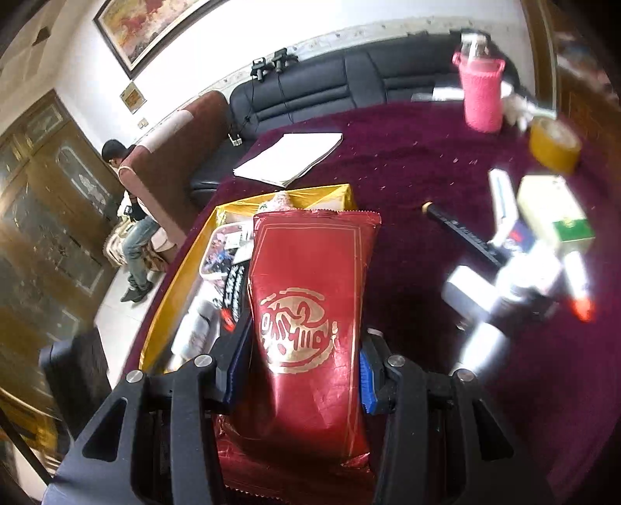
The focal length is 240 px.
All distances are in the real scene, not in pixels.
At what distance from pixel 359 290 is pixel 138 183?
128.1 cm

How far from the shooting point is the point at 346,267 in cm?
10.2

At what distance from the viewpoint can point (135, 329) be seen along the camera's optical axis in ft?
4.894

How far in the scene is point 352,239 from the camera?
0.350 feet

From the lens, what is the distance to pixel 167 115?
1.639 metres

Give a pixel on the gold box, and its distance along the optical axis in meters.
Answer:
[183, 272], 0.310 meters

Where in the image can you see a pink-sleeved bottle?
(481,93)

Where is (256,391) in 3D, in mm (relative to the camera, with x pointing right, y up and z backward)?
(-18, -57, -88)

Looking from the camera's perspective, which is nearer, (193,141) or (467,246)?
(467,246)

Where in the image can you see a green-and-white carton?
(559,218)

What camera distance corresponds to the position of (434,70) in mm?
807

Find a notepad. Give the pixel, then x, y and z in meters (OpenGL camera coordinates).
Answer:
[291, 155], at (-0.014, 0.196, -0.448)

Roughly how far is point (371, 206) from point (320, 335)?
23.5 cm

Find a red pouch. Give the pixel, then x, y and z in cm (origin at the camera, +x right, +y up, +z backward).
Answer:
(311, 311), at (0.5, -2.3, -9.6)

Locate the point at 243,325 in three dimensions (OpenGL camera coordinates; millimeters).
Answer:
(-24, -30, -99)

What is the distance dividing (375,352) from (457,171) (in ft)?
0.998

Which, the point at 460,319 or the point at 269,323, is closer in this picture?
the point at 269,323

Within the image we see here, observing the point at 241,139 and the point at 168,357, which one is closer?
the point at 168,357

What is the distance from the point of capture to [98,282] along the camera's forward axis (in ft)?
6.786

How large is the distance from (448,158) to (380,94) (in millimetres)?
1016

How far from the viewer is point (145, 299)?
1653 millimetres

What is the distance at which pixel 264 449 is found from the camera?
0.075 meters

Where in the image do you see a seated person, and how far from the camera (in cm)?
(136, 218), 136.4 cm
